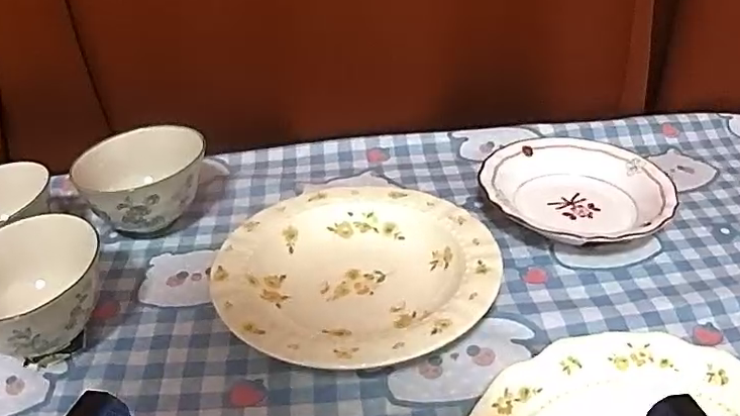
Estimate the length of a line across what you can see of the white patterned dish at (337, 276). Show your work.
Physical span ~ 20.2 cm
Edge pixels: (211, 277), (500, 277)
Span in pixels = 500 - 211 = 289 px
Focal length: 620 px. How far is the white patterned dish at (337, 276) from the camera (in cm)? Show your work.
Depth = focal length * physical span / span in pixels = 620 * 20.2 / 289 = 43.3 cm
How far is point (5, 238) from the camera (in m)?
0.417
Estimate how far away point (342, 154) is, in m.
0.650
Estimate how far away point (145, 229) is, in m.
0.516
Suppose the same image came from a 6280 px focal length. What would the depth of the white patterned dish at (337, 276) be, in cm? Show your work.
Depth = focal length * physical span / span in pixels = 6280 * 20.2 / 289 = 438.9 cm
